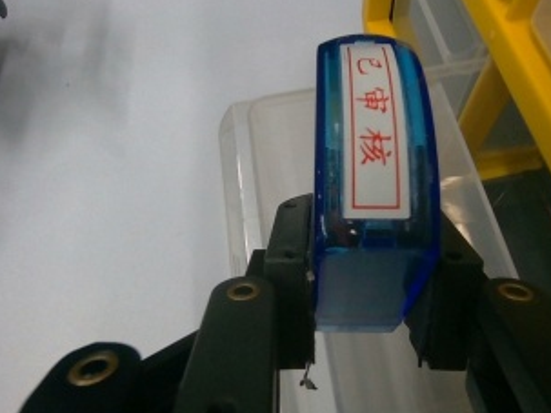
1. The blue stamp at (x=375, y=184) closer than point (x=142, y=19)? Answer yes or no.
yes
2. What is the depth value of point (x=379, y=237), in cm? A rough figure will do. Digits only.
7
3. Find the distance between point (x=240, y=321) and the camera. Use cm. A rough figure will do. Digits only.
6
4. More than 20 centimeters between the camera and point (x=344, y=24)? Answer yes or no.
yes
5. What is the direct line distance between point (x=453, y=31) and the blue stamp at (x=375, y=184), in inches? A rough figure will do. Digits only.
4
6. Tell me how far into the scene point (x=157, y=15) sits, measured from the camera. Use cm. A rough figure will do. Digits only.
32
